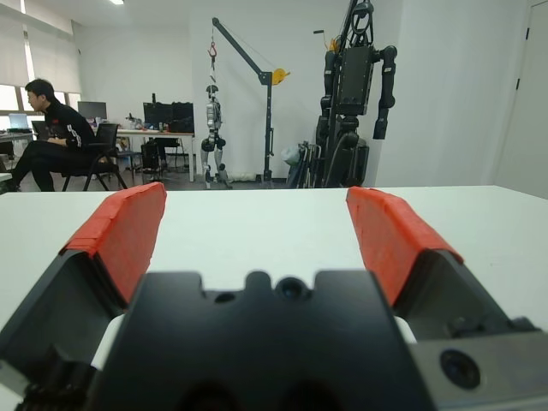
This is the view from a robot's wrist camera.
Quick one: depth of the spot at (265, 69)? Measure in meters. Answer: Roughly 3.299 meters.
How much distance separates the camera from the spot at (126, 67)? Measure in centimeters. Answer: I'd say 388.2 centimeters.
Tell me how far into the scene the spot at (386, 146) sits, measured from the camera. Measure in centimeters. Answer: Maybe 293.0 centimeters.
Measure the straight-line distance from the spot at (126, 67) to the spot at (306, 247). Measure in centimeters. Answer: Looks like 466.4 centimeters.
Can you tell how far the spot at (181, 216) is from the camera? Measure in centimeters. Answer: Maybe 49.3 centimeters.
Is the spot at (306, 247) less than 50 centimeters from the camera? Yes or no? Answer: Yes.
